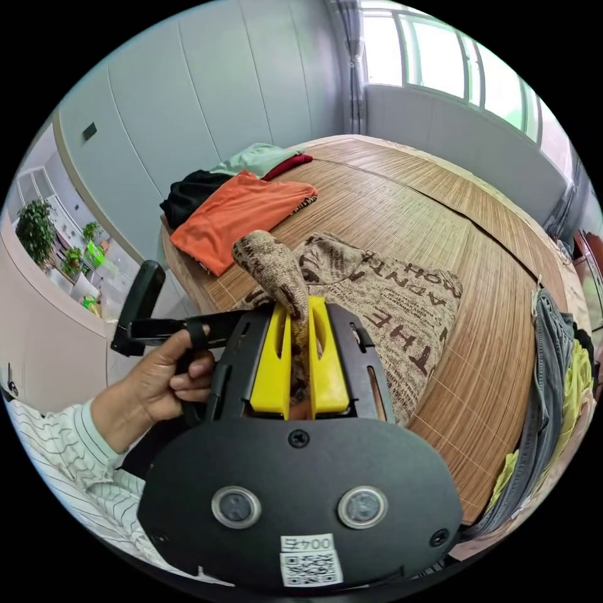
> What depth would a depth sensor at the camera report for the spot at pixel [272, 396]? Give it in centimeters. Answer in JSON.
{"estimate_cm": 6.4}
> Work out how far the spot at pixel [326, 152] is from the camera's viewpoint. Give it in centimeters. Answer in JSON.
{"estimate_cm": 72.6}
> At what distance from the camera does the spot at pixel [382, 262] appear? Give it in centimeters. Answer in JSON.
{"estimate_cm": 30.2}
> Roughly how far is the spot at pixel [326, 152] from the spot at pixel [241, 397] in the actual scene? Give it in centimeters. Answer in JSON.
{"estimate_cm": 110.1}
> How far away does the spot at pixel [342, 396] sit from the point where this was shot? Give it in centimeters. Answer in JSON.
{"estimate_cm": 6.4}
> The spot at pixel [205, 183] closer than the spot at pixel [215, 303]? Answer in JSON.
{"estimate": false}
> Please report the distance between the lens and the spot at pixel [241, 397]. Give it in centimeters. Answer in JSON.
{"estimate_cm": 6.2}
